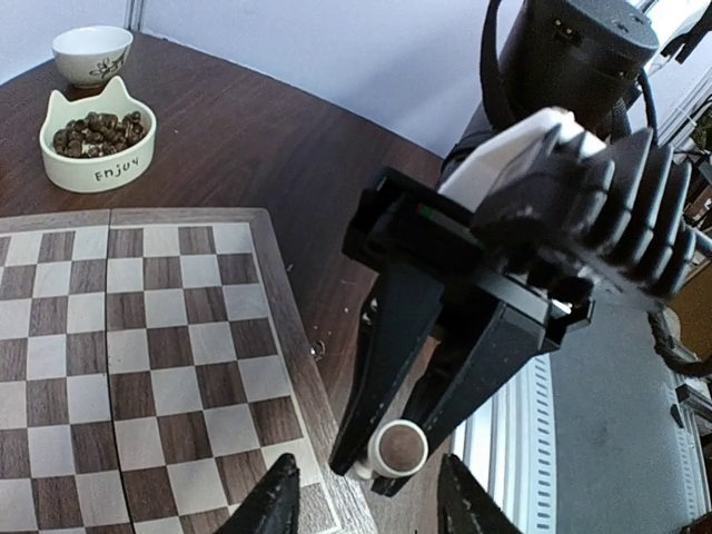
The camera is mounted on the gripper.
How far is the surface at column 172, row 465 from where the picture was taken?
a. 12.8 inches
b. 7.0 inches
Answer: b. 7.0 inches
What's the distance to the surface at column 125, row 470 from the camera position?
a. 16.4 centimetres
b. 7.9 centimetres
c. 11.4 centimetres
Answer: a. 16.4 centimetres
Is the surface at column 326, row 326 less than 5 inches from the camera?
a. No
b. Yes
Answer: a. No
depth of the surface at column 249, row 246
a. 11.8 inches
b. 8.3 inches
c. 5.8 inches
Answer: a. 11.8 inches
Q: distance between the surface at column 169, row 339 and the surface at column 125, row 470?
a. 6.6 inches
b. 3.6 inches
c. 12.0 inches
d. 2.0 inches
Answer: b. 3.6 inches
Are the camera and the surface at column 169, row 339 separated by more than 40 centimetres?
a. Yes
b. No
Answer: b. No
